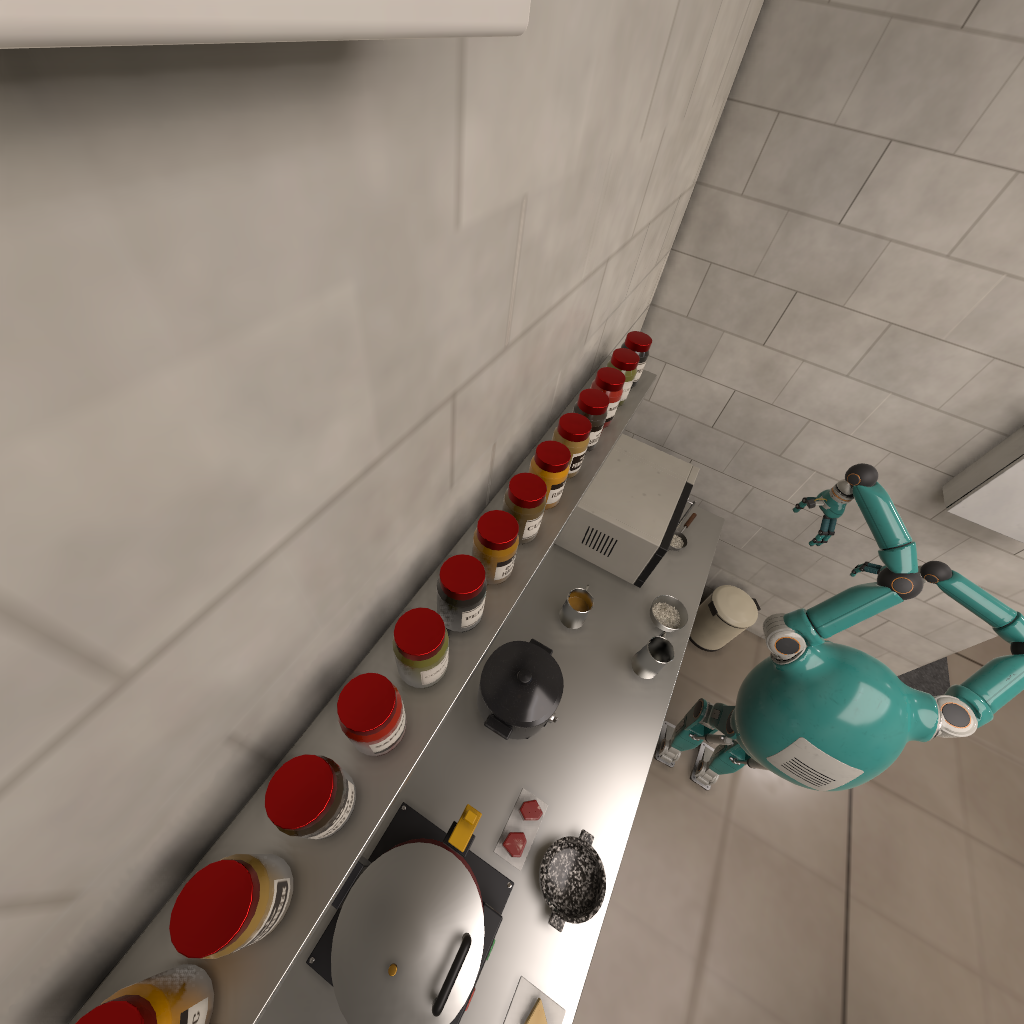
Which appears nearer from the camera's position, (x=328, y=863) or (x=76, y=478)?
(x=76, y=478)

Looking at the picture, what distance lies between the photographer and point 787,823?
208.6cm

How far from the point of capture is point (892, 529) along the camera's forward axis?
115.3 centimetres

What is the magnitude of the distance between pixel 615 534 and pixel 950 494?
121.2cm

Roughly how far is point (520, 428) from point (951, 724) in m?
1.433

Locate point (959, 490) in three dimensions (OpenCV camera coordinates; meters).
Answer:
(1.580, -0.076, 1.547)

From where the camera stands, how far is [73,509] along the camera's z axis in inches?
9.85

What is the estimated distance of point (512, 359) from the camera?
2.393ft

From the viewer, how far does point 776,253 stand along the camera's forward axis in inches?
56.55

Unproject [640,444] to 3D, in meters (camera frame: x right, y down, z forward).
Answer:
(0.545, -0.286, 1.859)

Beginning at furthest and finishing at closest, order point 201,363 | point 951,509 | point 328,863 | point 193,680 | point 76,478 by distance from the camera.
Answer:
1. point 951,509
2. point 328,863
3. point 193,680
4. point 201,363
5. point 76,478

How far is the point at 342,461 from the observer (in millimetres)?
450

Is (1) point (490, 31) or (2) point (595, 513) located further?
(2) point (595, 513)

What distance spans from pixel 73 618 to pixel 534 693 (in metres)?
1.121

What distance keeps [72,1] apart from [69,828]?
0.519 m

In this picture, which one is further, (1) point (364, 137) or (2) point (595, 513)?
(2) point (595, 513)

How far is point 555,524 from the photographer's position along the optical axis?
96.4 centimetres

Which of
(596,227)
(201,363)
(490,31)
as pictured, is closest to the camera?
(490,31)

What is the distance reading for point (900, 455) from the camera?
164.8 centimetres

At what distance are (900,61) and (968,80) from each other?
15.9cm

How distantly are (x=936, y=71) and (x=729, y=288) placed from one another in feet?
2.046

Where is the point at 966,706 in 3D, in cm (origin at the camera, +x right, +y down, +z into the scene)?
(125.9, 53.9, 121.4)

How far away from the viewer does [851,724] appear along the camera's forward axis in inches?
47.11
